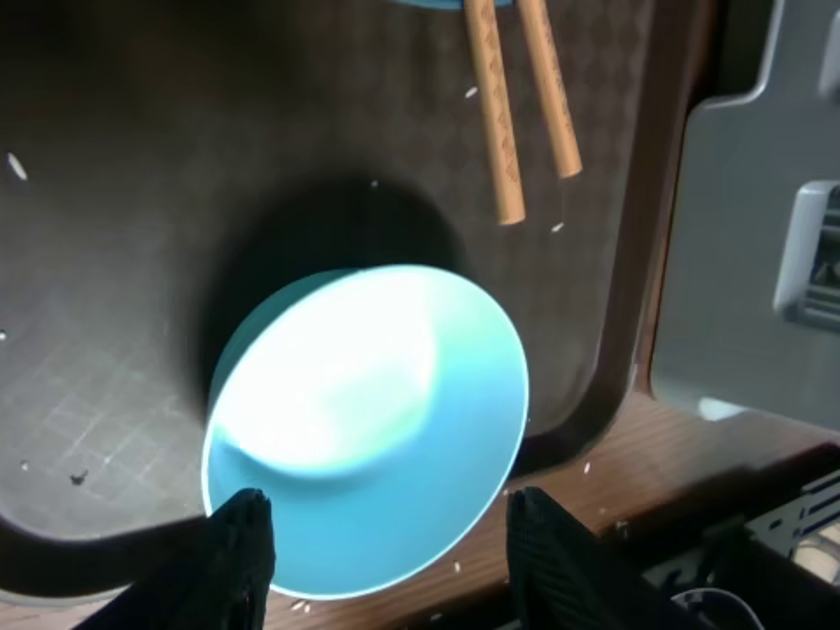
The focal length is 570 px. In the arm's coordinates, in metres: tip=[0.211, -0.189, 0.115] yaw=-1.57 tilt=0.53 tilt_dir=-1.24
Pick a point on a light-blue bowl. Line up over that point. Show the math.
Light-blue bowl: pixel (366, 429)
Going straight down, the gripper lands at: (239, 356)
Offset right in the picture ≈ 0.060 m
Offset up in the picture ≈ -0.054 m
Picture right, in the arm's axes = (cos(yaw), sin(yaw)) = (cos(-1.57), sin(-1.57)) = (0.001, -1.000)
Picture up, in the arm's axes = (-sin(yaw), cos(yaw)) = (1.000, 0.001)
Move = offset right × picture right + offset up × picture up = 0.060 × (0.001, -1.000) + (-0.054) × (1.000, 0.001) = (-0.054, -0.060) m
New position = tip + move = (0.211, -0.189) + (-0.054, -0.060) = (0.157, -0.249) m
Distance to move = √((-0.054)² + (-0.060)²) = 0.081 m
Lined up before moving (within 0.02 m)? 0.081 ≥ 0.02, so no
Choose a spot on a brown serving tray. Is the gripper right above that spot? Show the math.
Brown serving tray: pixel (83, 315)
Going straight down, the gripper lands at: (239, 356)
Offset right in the picture ≈ -0.039 m
Offset up in the picture ≈ 0.007 m
Picture right, in the arm's axes = (cos(yaw), sin(yaw)) = (cos(-1.57), sin(-1.57)) = (0.001, -1.000)
Picture up, in the arm's axes = (-sin(yaw), cos(yaw)) = (1.000, 0.001)
Move = offset right × picture right + offset up × picture up = -0.039 × (0.001, -1.000) + 0.007 × (1.000, 0.001) = (0.007, 0.039) m
New position = tip + move = (0.211, -0.189) + (0.007, 0.039) = (0.218, -0.150) m
Distance to move = √(0.007² + 0.039²) = 0.040 m
Lined up (within 0.02 m)? 0.040 ≥ 0.02, so no
